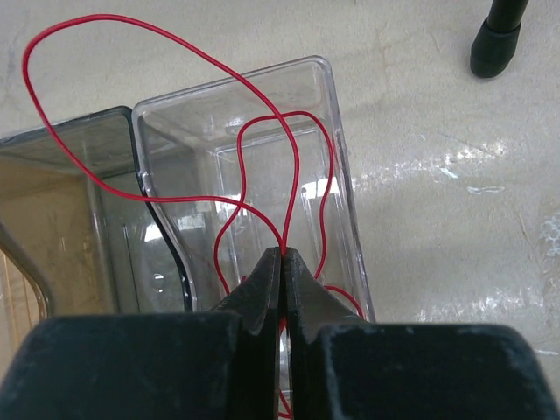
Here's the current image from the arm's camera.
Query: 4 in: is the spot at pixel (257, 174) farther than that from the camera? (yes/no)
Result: Yes.
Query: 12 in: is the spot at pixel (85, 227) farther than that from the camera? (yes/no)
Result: No.
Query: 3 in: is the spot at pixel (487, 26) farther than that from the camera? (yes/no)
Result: Yes.
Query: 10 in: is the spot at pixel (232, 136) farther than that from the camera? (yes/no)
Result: No.
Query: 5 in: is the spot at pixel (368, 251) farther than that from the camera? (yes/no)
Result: Yes.
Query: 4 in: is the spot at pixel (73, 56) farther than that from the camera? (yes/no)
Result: Yes.
